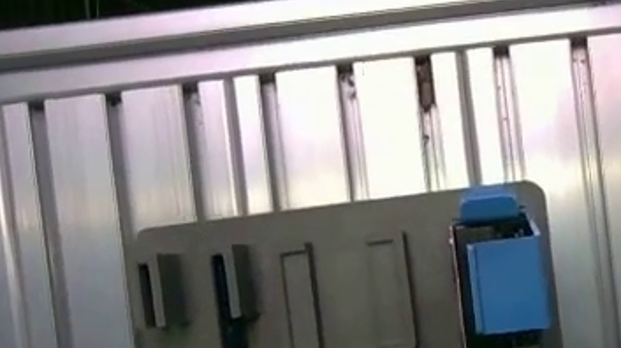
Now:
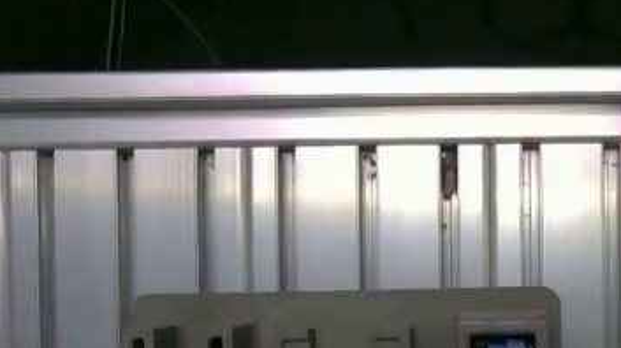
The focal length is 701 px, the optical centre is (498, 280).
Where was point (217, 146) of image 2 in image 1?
[200, 81]
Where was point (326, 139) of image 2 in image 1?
[304, 63]
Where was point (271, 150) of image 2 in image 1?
[252, 79]
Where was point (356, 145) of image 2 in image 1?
[333, 65]
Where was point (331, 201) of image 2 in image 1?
[315, 123]
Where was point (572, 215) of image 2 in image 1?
[548, 113]
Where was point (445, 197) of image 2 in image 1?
[425, 109]
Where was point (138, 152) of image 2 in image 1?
[124, 95]
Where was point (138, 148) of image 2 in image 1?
[124, 91]
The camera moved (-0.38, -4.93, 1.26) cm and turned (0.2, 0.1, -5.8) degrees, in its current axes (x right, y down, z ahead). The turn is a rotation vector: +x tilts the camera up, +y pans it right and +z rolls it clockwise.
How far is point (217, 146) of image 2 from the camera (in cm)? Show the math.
Same point in image 1: (200, 81)
Lens distortion: small
With the camera's turn undone = (200, 81) rotated by (-0.2, -0.1, 5.8) degrees = (220, 54)
Shift in y = 54 - 146 = -92 px
Pixels from centre = 54 - 280 = -226 px
Depth = (focal length · move down - pixels from centre · move ahead) / shift = (701 · (-4.93) - (-226) · 1.26) / (-92) = (-3455.93 - (-284.76)) / (-92) = -3171.17 / (-92) = 34.5 cm
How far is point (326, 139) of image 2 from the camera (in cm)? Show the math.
Same point in image 1: (304, 63)
Lens distortion: small
With the camera's turn undone = (304, 63) rotated by (-0.2, -0.1, 5.8) degrees = (326, 47)
Shift in y = 47 - 139 = -92 px
Pixels from centre = 47 - 280 = -233 px
Depth = (focal length · move down - pixels from centre · move ahead) / shift = (701 · (-4.93) - (-233) · 1.26) / (-92) = (-3455.93 - (-293.58)) / (-92) = -3162.35 / (-92) = 34.4 cm
